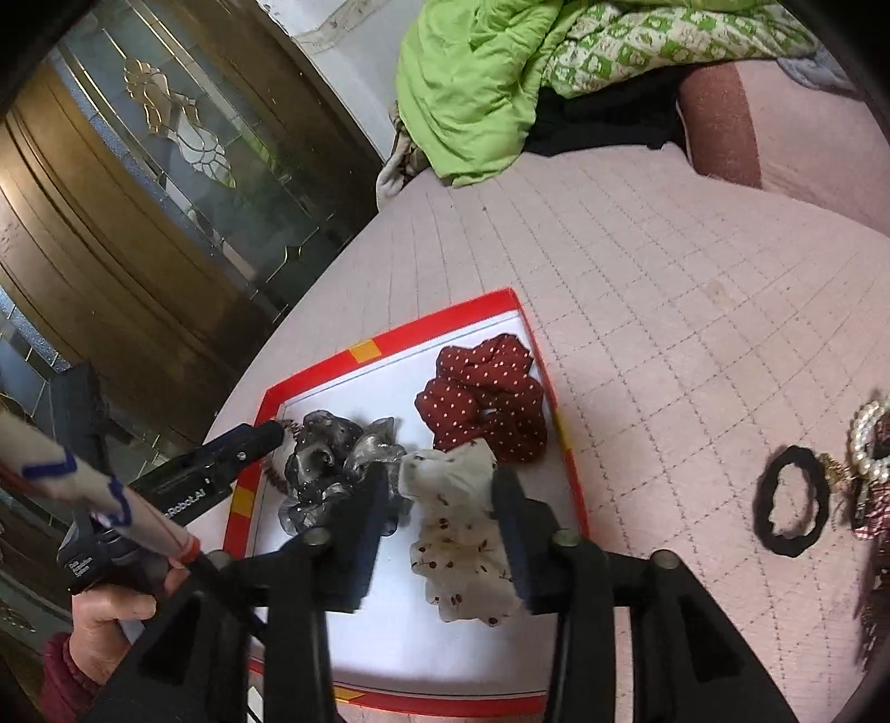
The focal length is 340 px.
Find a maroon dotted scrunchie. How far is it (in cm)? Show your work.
Location: (483, 392)
Endpoints: (415, 405), (543, 395)
Size in pixels = √((543 − 415)² + (405 − 395)²) = 128 px
Real size ≈ 7.7 cm
Distance = focal length × real size ÷ size in pixels = 340 × 7.7 ÷ 128 = 20.5 cm
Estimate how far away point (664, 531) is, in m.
0.135
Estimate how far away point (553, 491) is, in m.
0.174
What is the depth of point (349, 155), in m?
0.820
